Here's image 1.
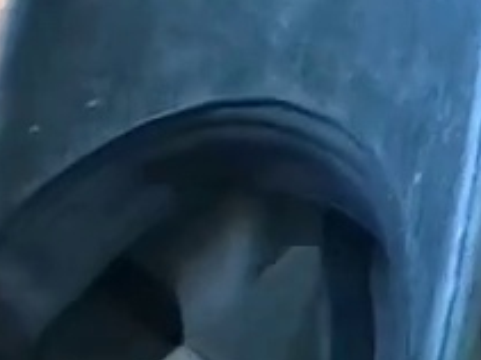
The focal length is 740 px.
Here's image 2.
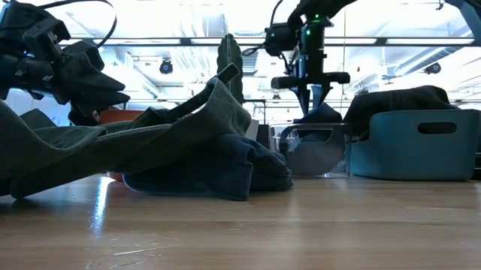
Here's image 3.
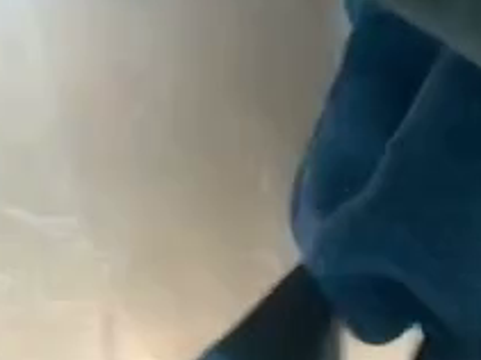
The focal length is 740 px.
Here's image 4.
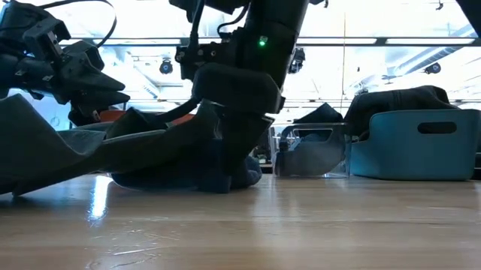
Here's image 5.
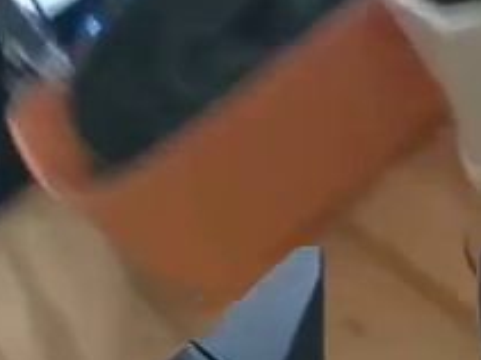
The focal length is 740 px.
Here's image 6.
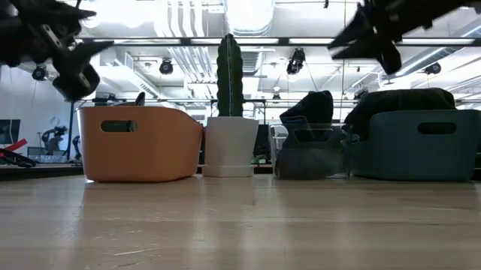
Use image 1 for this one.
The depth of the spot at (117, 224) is 17 centimetres.
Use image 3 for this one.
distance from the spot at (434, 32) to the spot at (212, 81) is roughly 6 centimetres
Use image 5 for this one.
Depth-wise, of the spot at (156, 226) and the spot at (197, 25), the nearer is the spot at (156, 226).
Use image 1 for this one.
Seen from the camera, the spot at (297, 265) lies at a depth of 10 centimetres.
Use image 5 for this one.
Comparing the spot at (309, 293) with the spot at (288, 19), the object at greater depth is the spot at (288, 19).
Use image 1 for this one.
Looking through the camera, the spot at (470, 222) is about 9 centimetres away.
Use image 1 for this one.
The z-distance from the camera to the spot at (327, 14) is 13 centimetres.
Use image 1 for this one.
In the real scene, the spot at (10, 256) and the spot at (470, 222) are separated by 12 centimetres, point to point.
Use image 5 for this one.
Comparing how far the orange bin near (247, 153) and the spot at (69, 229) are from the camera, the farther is the spot at (69, 229).
